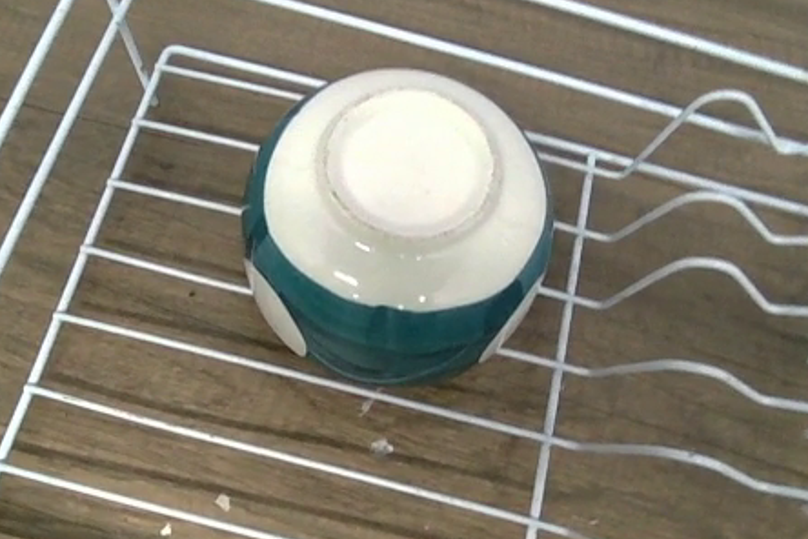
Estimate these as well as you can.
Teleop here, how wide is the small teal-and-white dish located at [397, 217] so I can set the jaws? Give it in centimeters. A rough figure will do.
10 centimeters
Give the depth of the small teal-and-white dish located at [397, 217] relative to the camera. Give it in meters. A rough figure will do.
0.22 meters
